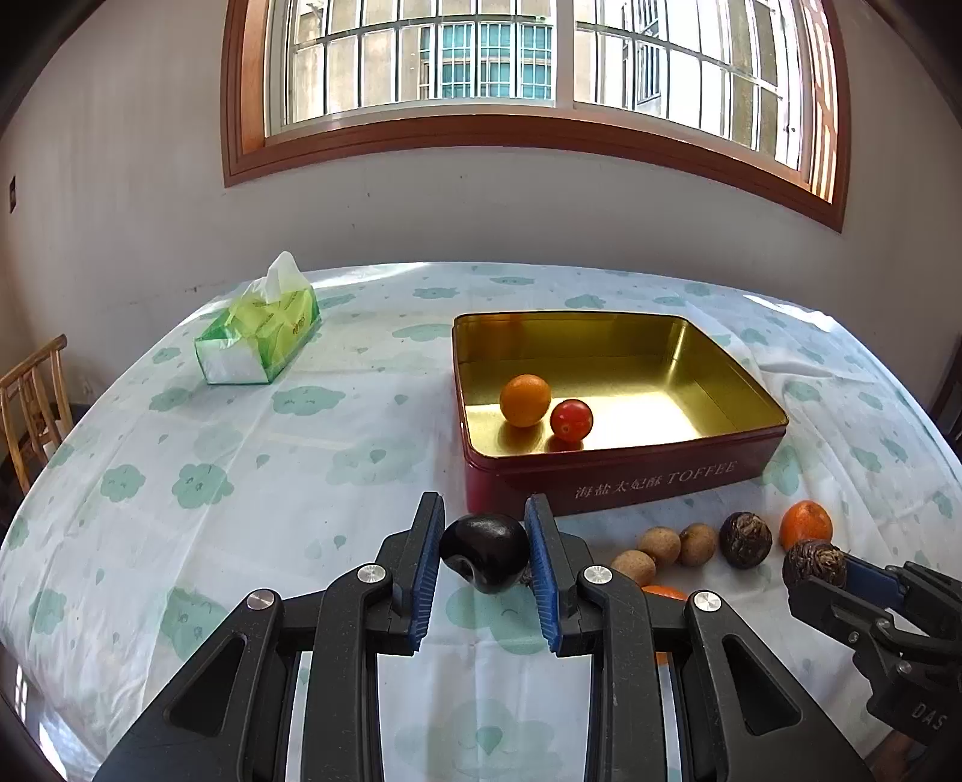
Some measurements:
Which would be easier to squeeze onto a nearly full shelf, the red cherry tomato at pixel (572, 419) or the green tissue pack? Answer: the red cherry tomato
Starting at the camera, which would the arm touch after the longer straight move, the green tissue pack or the dark purple fruit at pixel (486, 547)? Answer: the green tissue pack
Would pulling the green tissue pack to the left bring it closer to the centre of the photo? Answer: no
Which would hide a larger part of the camera image when carried close to the lens, the green tissue pack or the red cherry tomato at pixel (572, 419)? Answer: the green tissue pack
Imagine showing someone this image flipped left-to-right; which object would they see farther right, the red cherry tomato at pixel (572, 419) or the green tissue pack? Answer: the green tissue pack
Dragging both straight at the camera, does the red cherry tomato at pixel (572, 419) reach it before the dark purple fruit at pixel (486, 547)? Answer: no
